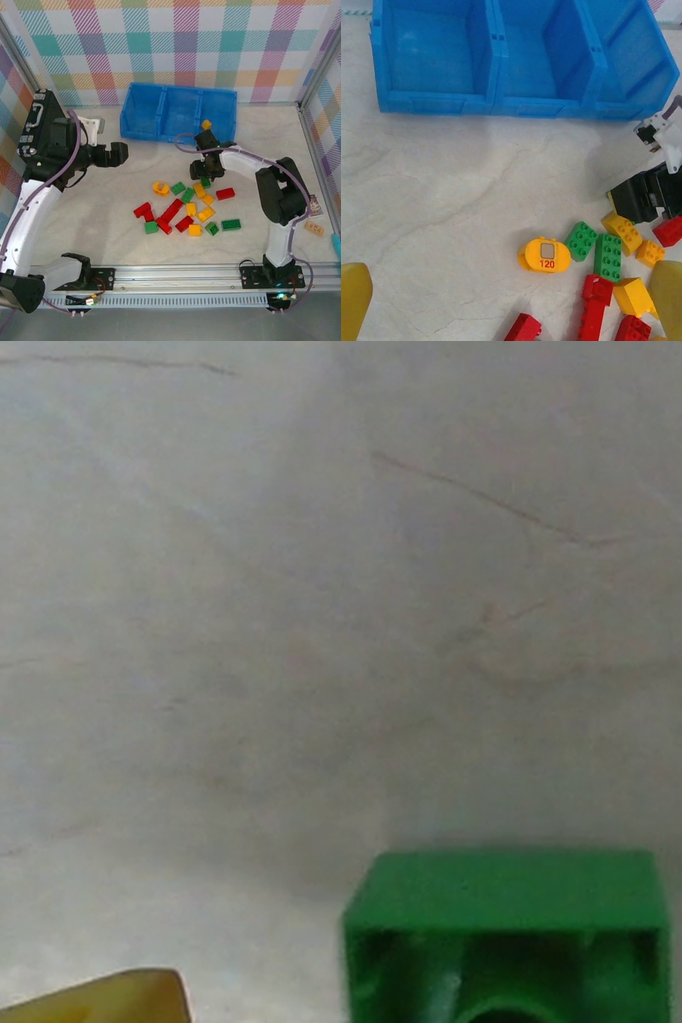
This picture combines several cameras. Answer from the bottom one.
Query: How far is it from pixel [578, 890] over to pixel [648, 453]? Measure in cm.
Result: Best guess: 4.8 cm.
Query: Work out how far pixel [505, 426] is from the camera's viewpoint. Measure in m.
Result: Somewhere near 0.103 m.
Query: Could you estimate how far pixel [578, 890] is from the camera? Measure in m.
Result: Its depth is about 0.098 m.
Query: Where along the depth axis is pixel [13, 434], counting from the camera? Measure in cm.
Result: The depth is 11.7 cm.
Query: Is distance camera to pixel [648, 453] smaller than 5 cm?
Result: No.
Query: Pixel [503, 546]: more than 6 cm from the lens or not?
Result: Yes.
